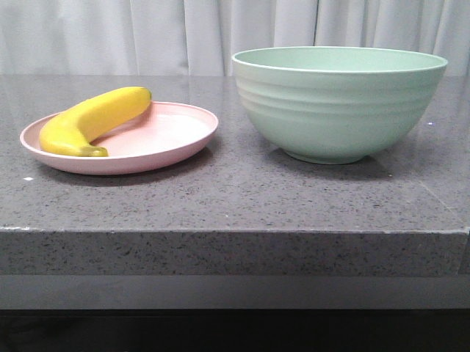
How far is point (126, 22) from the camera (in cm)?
79.6
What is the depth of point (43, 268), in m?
0.264
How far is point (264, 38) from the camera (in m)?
0.819
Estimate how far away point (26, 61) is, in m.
0.831
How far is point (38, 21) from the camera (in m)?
0.792
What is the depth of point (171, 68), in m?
0.830
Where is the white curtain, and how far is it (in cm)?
(37, 37), 80.5 cm
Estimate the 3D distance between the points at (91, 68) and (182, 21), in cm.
23.9
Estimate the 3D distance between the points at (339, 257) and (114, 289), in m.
0.181
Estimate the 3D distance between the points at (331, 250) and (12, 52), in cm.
87.0
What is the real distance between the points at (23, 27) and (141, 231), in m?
0.772
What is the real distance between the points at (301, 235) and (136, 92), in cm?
28.6
